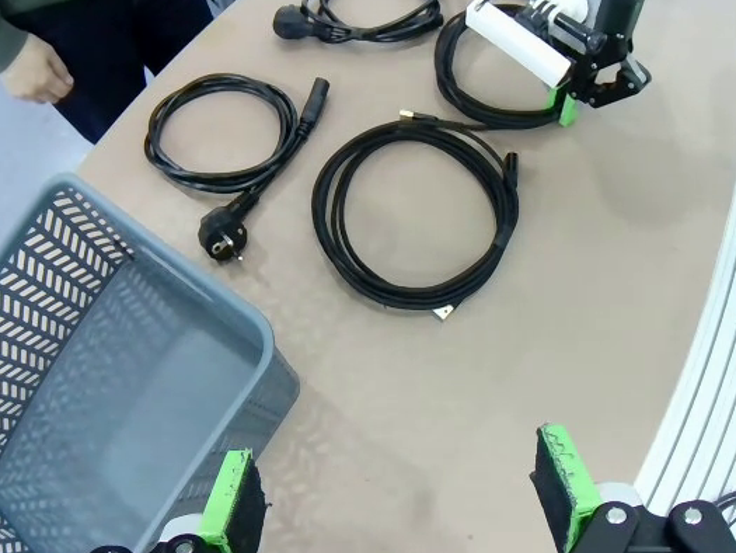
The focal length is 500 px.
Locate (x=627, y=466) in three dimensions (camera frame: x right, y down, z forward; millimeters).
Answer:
(199, 145, 335)

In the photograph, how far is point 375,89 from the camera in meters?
0.470

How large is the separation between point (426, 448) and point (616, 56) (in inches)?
12.95

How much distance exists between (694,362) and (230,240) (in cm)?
52.0

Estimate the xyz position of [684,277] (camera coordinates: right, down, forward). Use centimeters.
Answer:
(27.8, -0.3, 38.5)

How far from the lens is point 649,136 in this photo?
1.437ft

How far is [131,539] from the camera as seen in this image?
13.32 inches

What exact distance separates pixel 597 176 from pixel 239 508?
1.390 feet

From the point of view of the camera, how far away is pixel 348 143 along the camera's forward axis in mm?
428

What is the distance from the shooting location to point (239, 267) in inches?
16.25

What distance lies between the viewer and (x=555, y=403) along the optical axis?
0.357m

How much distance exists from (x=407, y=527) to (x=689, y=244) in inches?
13.58

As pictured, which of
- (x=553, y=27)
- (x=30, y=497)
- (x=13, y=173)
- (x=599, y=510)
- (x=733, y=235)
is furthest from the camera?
(x=13, y=173)

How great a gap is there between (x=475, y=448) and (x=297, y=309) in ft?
0.570

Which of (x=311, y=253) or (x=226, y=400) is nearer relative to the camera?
(x=226, y=400)

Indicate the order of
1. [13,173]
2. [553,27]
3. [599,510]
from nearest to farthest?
[599,510]
[553,27]
[13,173]

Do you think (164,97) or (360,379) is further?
(164,97)

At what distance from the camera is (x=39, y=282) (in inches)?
13.49

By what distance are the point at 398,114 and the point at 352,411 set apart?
0.270m

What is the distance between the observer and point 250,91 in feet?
1.567

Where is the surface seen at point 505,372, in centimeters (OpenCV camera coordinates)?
(10.4, 7.3, 36.9)

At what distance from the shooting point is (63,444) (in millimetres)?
367
